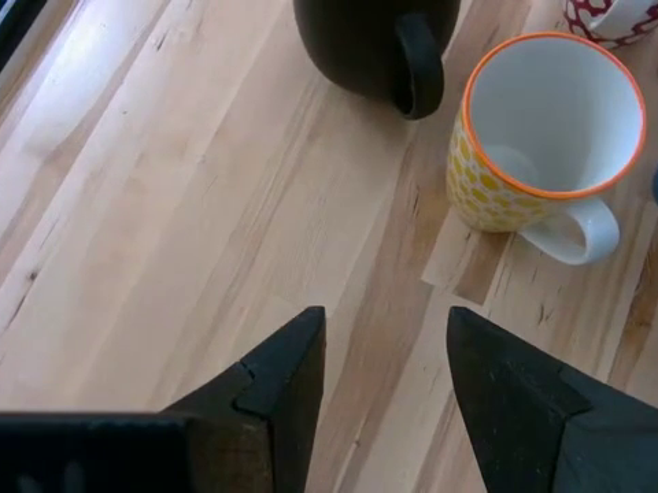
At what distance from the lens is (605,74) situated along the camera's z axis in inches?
8.22

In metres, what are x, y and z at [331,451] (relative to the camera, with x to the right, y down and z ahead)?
(0.001, 0.128, 0.276)

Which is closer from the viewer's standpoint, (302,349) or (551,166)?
(302,349)

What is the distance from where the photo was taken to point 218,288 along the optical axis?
30.6cm

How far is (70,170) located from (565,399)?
36.2cm

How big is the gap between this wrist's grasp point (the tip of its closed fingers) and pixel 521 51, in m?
0.182

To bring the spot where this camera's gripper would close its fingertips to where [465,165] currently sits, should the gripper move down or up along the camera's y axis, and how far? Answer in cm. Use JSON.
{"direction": "up", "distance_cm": 6.2}

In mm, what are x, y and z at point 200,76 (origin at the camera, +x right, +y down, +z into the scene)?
(-97, -130, 343)

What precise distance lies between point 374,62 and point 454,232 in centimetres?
12.1

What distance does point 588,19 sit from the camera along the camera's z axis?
0.292 meters

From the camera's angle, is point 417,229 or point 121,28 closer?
point 417,229

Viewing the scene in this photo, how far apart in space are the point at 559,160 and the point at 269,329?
21.5cm

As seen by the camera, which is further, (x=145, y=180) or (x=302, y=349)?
(x=145, y=180)

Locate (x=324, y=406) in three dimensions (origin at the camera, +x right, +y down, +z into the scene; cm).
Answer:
(-0.3, 10.2, 28.2)

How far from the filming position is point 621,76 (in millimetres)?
202

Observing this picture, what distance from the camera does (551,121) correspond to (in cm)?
25.4

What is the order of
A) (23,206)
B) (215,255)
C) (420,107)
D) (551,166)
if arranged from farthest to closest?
1. (23,206)
2. (215,255)
3. (551,166)
4. (420,107)

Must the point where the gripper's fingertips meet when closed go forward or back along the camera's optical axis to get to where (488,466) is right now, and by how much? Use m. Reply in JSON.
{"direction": "back", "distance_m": 0.027}

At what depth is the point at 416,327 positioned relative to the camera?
0.288m

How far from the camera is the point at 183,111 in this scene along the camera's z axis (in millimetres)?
338

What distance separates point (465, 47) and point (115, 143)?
0.888ft

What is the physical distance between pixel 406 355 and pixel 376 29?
19.6 centimetres

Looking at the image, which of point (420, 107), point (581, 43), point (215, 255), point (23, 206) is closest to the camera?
point (581, 43)

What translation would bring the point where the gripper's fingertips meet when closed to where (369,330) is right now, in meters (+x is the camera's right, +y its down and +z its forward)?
(0.011, 0.035, 0.181)

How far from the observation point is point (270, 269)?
305mm

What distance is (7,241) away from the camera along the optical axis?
1.074 feet

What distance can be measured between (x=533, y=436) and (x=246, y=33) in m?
0.356
